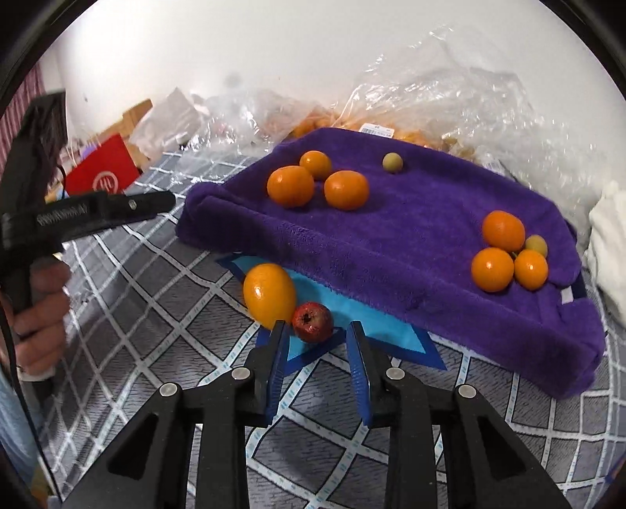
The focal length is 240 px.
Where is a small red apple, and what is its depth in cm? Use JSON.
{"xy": [312, 322], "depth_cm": 12.6}
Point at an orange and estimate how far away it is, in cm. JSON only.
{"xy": [290, 184], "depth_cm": 19.5}
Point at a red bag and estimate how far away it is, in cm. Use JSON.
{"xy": [118, 174], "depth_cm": 49.4}
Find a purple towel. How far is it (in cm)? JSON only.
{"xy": [396, 271], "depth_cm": 12.4}
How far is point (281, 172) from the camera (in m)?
0.20
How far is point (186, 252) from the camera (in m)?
0.19
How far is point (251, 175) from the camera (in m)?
0.21
